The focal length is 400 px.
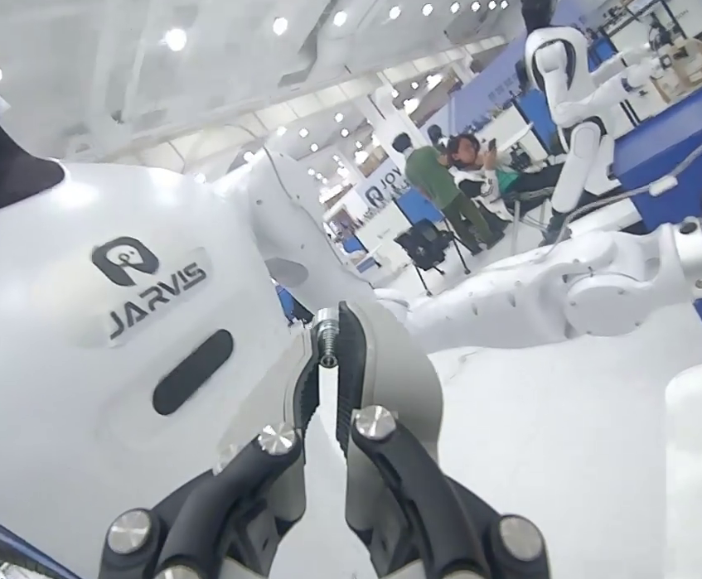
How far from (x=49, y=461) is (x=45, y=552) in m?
0.055

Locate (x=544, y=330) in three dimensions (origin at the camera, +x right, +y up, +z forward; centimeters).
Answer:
(22.6, -4.8, 47.1)

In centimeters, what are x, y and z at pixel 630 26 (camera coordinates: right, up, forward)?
(324.1, 304.0, 492.4)

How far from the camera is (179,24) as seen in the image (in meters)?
3.900

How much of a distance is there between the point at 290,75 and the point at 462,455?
5.899 m

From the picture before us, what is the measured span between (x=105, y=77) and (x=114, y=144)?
797mm

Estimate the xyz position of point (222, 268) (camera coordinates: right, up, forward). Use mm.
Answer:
(-83, 14, 266)

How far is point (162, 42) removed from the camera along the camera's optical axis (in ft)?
12.846

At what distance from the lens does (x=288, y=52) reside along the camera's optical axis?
554.4 centimetres

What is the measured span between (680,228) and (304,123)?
6643mm

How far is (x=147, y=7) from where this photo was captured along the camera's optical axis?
3502 mm

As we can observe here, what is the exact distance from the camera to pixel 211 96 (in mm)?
5120

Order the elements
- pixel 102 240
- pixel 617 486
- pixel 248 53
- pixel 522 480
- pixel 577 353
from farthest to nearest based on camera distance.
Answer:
pixel 248 53
pixel 577 353
pixel 522 480
pixel 617 486
pixel 102 240

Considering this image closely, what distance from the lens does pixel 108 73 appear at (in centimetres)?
370.8

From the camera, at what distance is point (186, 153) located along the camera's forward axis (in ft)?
17.138

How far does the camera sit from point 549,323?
1.525 ft

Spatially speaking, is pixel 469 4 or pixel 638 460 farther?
pixel 469 4

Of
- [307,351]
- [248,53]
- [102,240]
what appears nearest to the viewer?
[307,351]

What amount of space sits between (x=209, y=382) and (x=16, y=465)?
0.370 feet

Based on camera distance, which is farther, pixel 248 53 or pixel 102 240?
pixel 248 53

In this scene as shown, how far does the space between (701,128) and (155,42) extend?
14.385 ft

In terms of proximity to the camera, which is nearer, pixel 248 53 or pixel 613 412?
pixel 613 412

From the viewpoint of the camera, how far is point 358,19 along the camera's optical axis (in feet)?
18.992
